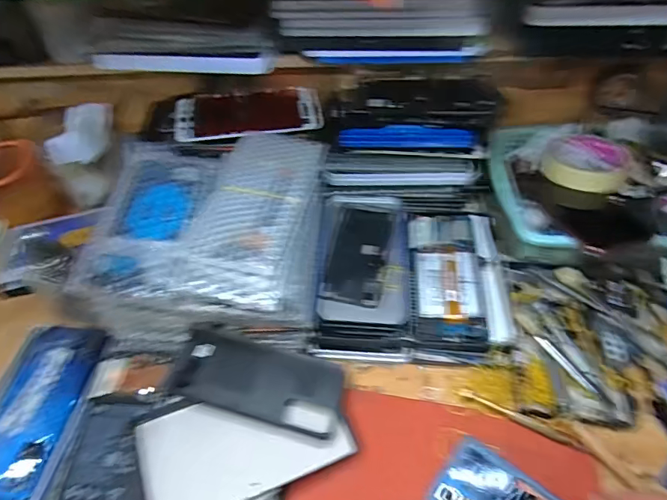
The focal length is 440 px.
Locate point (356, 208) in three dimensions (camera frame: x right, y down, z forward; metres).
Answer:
(0.027, -0.049, 0.525)

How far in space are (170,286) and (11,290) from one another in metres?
0.29

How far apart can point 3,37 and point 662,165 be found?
71.7 centimetres

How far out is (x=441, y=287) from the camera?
462 mm

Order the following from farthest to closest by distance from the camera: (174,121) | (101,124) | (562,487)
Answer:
(101,124), (174,121), (562,487)

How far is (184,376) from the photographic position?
0.40 metres

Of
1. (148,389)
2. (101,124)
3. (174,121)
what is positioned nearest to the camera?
(148,389)

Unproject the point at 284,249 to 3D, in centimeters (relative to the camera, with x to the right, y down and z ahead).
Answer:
(-4.1, 0.0, 37.1)

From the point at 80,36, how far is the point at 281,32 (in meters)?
0.20

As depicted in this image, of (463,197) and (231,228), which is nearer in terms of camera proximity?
(231,228)

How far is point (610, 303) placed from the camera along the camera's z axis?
456mm

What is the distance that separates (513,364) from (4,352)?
53.6cm

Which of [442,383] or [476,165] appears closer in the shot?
[442,383]

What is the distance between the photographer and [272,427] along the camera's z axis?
0.39 meters

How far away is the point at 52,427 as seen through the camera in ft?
1.31

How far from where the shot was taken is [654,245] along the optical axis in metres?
0.44

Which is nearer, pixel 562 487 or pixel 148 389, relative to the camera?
pixel 562 487

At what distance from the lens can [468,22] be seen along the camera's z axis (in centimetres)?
38.4

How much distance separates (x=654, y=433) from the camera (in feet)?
1.29

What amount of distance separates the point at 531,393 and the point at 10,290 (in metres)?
0.58

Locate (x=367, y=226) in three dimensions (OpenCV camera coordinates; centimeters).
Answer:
(3.8, -2.7, 51.0)

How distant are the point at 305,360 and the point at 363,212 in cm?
19.6

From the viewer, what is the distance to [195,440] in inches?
14.64
